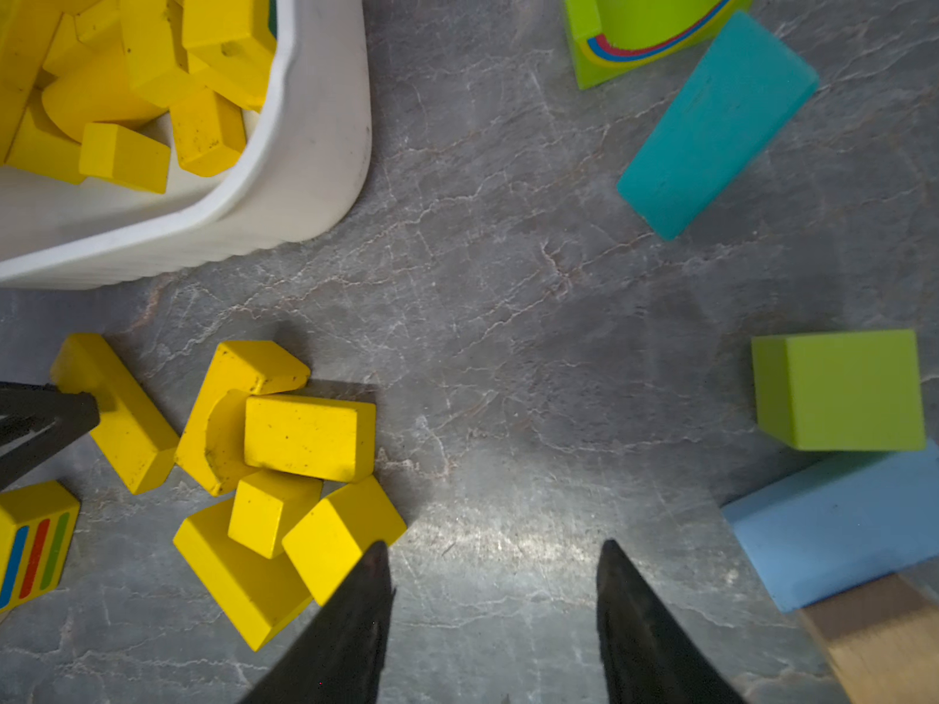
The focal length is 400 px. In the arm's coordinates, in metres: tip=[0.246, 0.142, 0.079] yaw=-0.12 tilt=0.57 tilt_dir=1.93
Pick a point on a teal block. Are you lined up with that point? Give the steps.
Teal block: pixel (716, 121)
Spot straight below the gripper: (538, 483)
Error right in the image: about 0.060 m
Error up in the image: about 0.114 m
Image right, in the arm's axes = (cos(yaw), sin(yaw)) = (cos(-0.12), sin(-0.12)) = (0.993, -0.120)
Image up, in the arm's axes = (-sin(yaw), cos(yaw)) = (0.120, 0.993)
Move = error right * image right + error up * image up = 0.060 * (0.993, -0.120) + 0.114 * (0.120, 0.993) = (0.073, 0.106) m
New position = tip + move = (0.246, 0.142) + (0.073, 0.106) = (0.319, 0.248) m
Distance to move = sqrt(0.073^2 + 0.106^2) = 0.129 m
Lined up (within 0.02 m)? 0.129 >= 0.02, so no
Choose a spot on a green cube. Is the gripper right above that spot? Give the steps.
Green cube: pixel (837, 391)
Spot straight below the gripper: (538, 483)
Error right in the image: about 0.087 m
Error up in the image: about 0.039 m
Image right, in the arm's axes = (cos(yaw), sin(yaw)) = (cos(-0.12), sin(-0.12)) = (0.993, -0.120)
Image up, in the arm's axes = (-sin(yaw), cos(yaw)) = (0.120, 0.993)
Move = error right * image right + error up * image up = 0.087 * (0.993, -0.120) + 0.039 * (0.120, 0.993) = (0.091, 0.028) m
New position = tip + move = (0.246, 0.142) + (0.091, 0.028) = (0.337, 0.170) m
Distance to move = sqrt(0.091^2 + 0.028^2) = 0.095 m
Lined up (within 0.02 m)? 0.095 >= 0.02, so no
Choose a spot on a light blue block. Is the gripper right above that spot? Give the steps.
Light blue block: pixel (857, 523)
Spot straight below the gripper: (538, 483)
Error right in the image: about 0.099 m
Error up in the image: about 0.001 m
Image right, in the arm's axes = (cos(yaw), sin(yaw)) = (cos(-0.12), sin(-0.12)) = (0.993, -0.120)
Image up, in the arm's axes = (-sin(yaw), cos(yaw)) = (0.120, 0.993)
Move = error right * image right + error up * image up = 0.099 * (0.993, -0.120) + 0.001 * (0.120, 0.993) = (0.098, -0.011) m
New position = tip + move = (0.246, 0.142) + (0.098, -0.011) = (0.344, 0.131) m
Distance to move = sqrt(0.098^2 + (-0.011)^2) = 0.099 m
Lined up (within 0.02 m)? 0.099 >= 0.02, so no
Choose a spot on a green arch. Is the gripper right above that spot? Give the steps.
Green arch: pixel (625, 42)
Spot straight below the gripper: (538, 483)
Error right in the image: about 0.034 m
Error up in the image: about 0.149 m
Image right, in the arm's axes = (cos(yaw), sin(yaw)) = (cos(-0.12), sin(-0.12)) = (0.993, -0.120)
Image up, in the arm's axes = (-sin(yaw), cos(yaw)) = (0.120, 0.993)
Move = error right * image right + error up * image up = 0.034 * (0.993, -0.120) + 0.149 * (0.120, 0.993) = (0.052, 0.144) m
New position = tip + move = (0.246, 0.142) + (0.052, 0.144) = (0.298, 0.286) m
Distance to move = sqrt(0.052^2 + 0.144^2) = 0.153 m
Lined up (within 0.02 m)? 0.153 >= 0.02, so no
